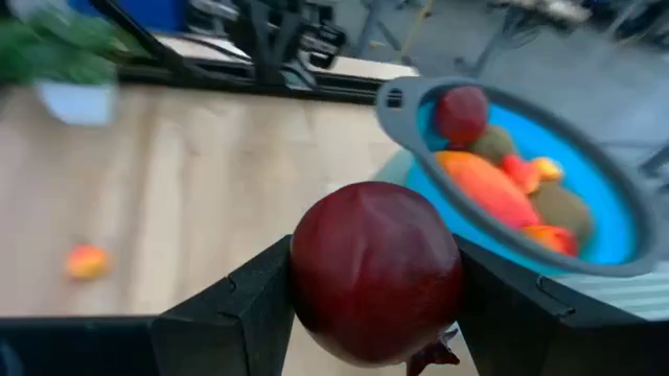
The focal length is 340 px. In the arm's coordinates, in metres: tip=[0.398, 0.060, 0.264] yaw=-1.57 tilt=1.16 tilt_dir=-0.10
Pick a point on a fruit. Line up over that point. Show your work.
Fruit: pixel (377, 266)
Spot straight below the gripper: (368, 247)
Error right in the image ≈ -0.006 m (measured in the arm's xy plane; from this camera angle, the point appears right of the landing spot)
Error up in the image ≈ -0.022 m
Image right, in the arm's axes = (cos(yaw), sin(yaw)) = (cos(-1.57), sin(-1.57)) = (0.001, -1.000)
Image up, in the arm's axes = (-sin(yaw), cos(yaw)) = (1.000, 0.001)
Move = error right × image right + error up × image up = -0.006 × (0.001, -1.000) + (-0.022) × (1.000, 0.001) = (-0.022, 0.006) m
Target = tip + move = (0.398, 0.060) + (-0.022, 0.006) = (0.376, 0.066) m
Distance to move = √((-0.022)² + 0.006²) = 0.023 m
Lined up before the move (within 0.02 m)? 0.023 ≥ 0.02, so no
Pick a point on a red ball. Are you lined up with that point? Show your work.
Red ball: pixel (461, 108)
Spot straight below the gripper: (368, 247)
Error right in the image ≈ 0.101 m
Error up in the image ≈ 0.178 m
Image right, in the arm's axes = (cos(yaw), sin(yaw)) = (cos(-1.57), sin(-1.57)) = (0.001, -1.000)
Image up, in the arm's axes = (-sin(yaw), cos(yaw)) = (1.000, 0.001)
Move = error right × image right + error up × image up = 0.101 × (0.001, -1.000) + 0.178 × (1.000, 0.001) = (0.178, -0.101) m
Target = tip + move = (0.398, 0.060) + (0.178, -0.101) = (0.576, -0.041) m
Distance to move = √(0.178² + (-0.101)²) = 0.205 m
Lined up (within 0.02 m)? 0.205 ≥ 0.02, so no
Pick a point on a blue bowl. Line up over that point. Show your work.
Blue bowl: pixel (621, 252)
Spot straight below the gripper: (368, 247)
Error right in the image ≈ 0.210 m
Error up in the image ≈ 0.073 m
Image right, in the arm's axes = (cos(yaw), sin(yaw)) = (cos(-1.57), sin(-1.57)) = (0.001, -1.000)
Image up, in the arm's axes = (-sin(yaw), cos(yaw)) = (1.000, 0.001)
Move = error right × image right + error up × image up = 0.210 × (0.001, -1.000) + 0.073 × (1.000, 0.001) = (0.073, -0.210) m
Target = tip + move = (0.398, 0.060) + (0.073, -0.210) = (0.471, -0.150) m
Distance to move = √(0.073² + (-0.210)²) = 0.222 m
Lined up before the move (within 0.02 m)? 0.222 ≥ 0.02, so no
